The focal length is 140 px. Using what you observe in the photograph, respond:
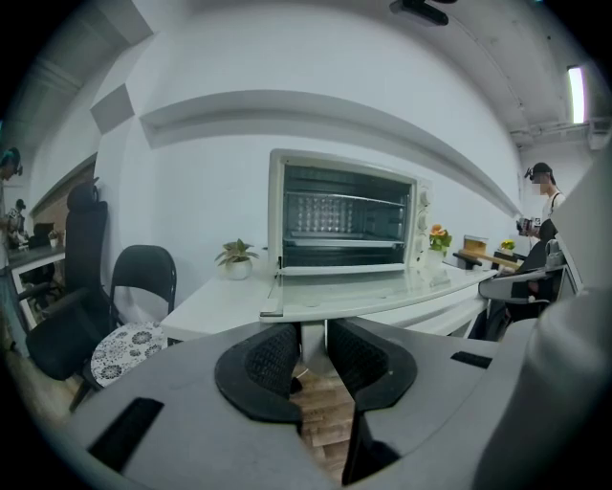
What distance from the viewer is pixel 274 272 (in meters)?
0.285

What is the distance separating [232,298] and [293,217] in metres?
0.354

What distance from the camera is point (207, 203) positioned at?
636 mm

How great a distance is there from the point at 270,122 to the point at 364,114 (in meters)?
0.509

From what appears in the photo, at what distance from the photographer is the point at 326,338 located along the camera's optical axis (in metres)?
0.096

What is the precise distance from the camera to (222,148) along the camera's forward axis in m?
0.603

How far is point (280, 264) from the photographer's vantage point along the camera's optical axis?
0.287 metres

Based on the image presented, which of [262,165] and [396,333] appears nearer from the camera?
[396,333]

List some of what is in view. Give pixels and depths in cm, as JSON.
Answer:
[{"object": "green potted plant", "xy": [236, 259], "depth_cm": 28.1}]

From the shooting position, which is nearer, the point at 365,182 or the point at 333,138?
the point at 365,182

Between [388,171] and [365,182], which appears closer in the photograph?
[388,171]

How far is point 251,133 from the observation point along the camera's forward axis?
0.614m

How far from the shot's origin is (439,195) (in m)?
0.849

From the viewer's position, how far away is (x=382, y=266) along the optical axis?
0.334 metres

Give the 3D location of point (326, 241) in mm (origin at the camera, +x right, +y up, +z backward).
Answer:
(38, 4, -311)

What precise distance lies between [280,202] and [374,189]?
26.0 cm

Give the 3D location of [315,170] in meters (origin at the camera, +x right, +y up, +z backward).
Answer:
(0.013, 0.154, -0.286)

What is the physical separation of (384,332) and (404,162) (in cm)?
106.9
